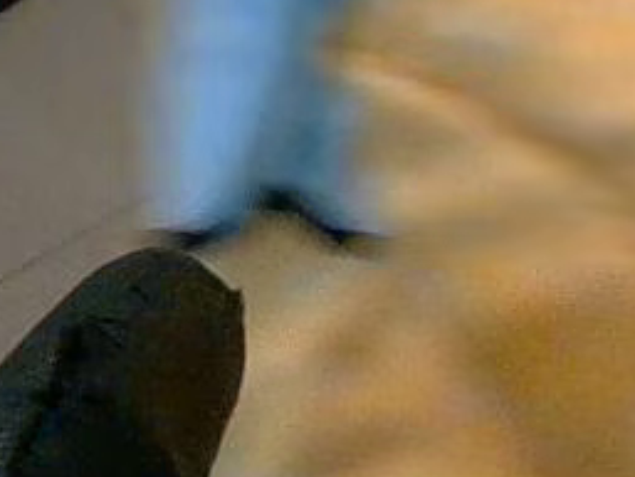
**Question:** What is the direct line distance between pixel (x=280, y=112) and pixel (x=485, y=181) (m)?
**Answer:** 0.051 meters.

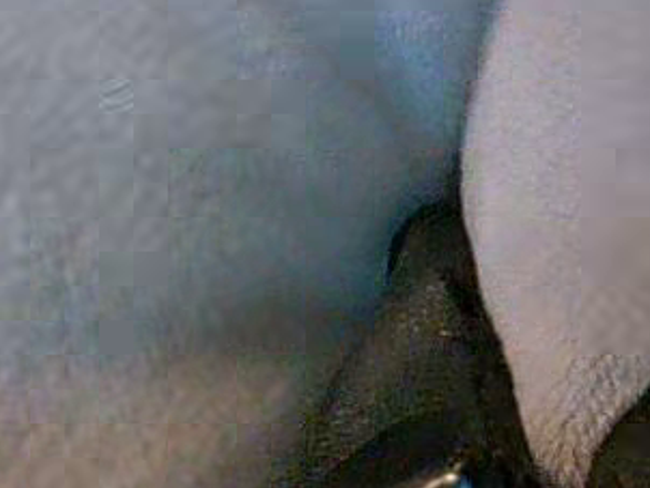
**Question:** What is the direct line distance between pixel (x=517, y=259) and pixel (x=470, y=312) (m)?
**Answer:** 0.005 meters.

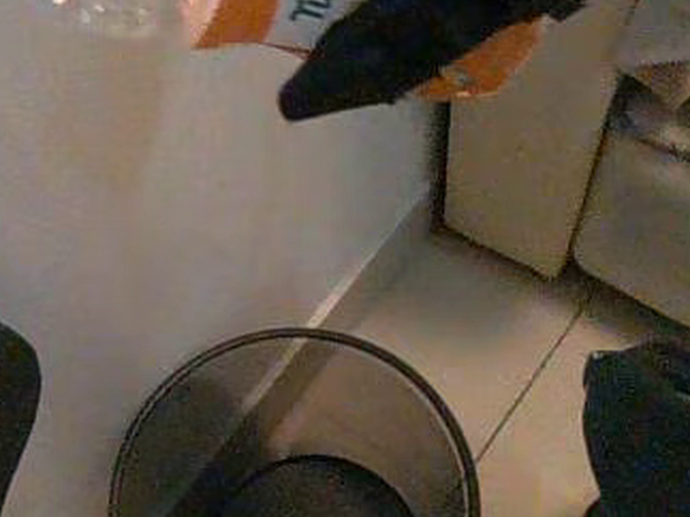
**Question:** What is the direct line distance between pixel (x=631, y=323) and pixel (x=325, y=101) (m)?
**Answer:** 0.748 meters.

